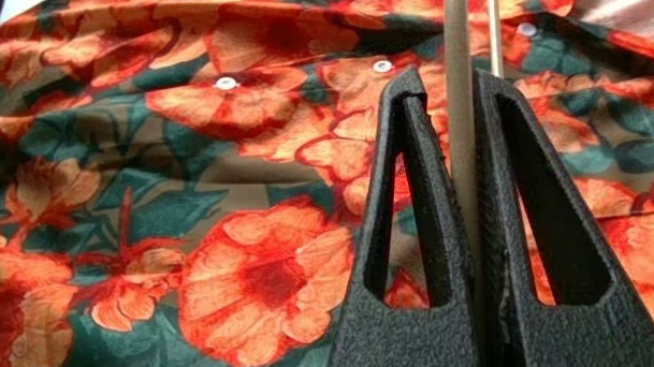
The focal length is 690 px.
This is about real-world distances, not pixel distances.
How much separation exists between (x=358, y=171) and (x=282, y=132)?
2.53 inches

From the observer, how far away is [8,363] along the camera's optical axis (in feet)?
1.23

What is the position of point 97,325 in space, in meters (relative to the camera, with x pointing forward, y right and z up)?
(0.367, -0.113, -0.070)

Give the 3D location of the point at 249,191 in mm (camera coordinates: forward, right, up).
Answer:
(420, -45, -4)

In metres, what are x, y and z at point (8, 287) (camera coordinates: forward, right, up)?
(0.398, -0.170, -0.054)

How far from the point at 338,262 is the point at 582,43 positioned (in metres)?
0.22

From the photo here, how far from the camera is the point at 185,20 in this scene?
51.5cm

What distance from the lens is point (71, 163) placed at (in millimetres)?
438

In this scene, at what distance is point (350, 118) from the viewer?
0.45 m

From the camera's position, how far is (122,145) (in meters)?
0.44

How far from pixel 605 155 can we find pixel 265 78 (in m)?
0.22

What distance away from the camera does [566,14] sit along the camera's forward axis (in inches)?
17.73

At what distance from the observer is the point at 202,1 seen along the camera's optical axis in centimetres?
50.6

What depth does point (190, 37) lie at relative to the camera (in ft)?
1.67

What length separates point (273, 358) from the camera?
339mm

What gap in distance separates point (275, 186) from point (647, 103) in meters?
0.23

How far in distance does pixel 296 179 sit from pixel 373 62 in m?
0.11

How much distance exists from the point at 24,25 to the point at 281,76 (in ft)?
0.77
